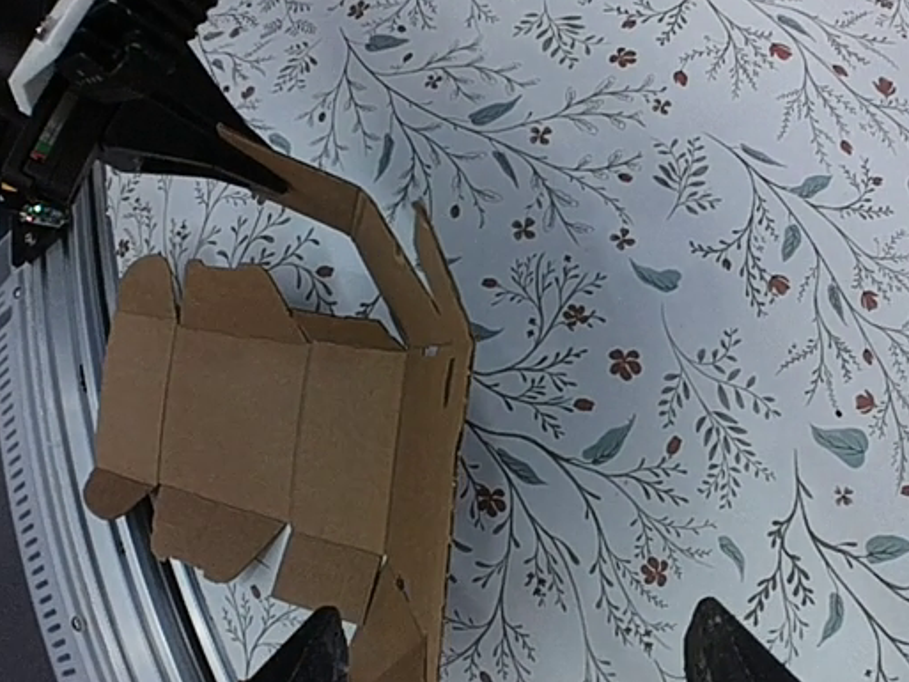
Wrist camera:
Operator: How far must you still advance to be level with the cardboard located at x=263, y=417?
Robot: 202 millimeters
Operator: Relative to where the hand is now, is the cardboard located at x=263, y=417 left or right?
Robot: left
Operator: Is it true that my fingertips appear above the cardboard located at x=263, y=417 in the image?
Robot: no
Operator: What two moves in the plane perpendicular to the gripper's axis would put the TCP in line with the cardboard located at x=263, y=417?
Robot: left: 136 millimeters, then down: 91 millimeters
